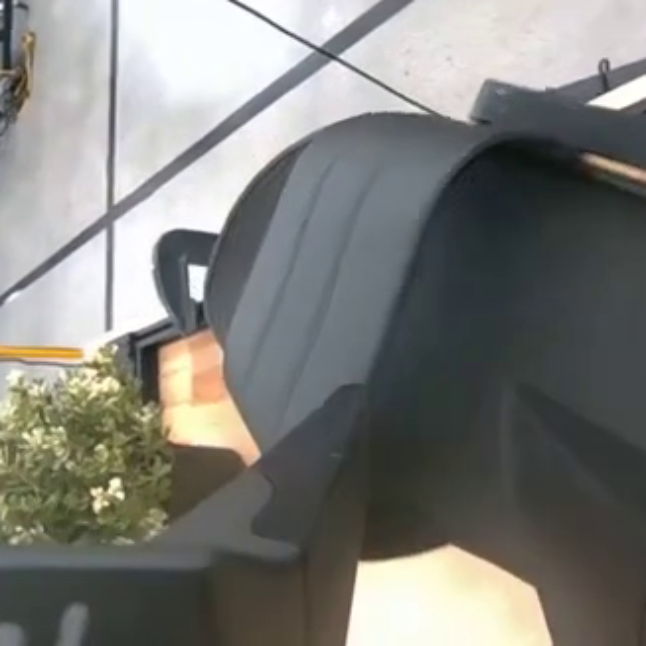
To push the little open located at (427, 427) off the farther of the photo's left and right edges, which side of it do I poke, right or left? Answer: right
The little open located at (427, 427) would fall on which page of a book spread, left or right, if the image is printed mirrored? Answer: left
